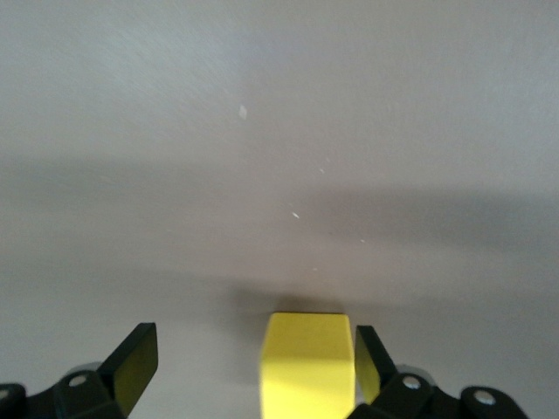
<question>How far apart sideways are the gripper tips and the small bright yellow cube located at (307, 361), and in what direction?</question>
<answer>Approximately 2.4 cm to the right.</answer>
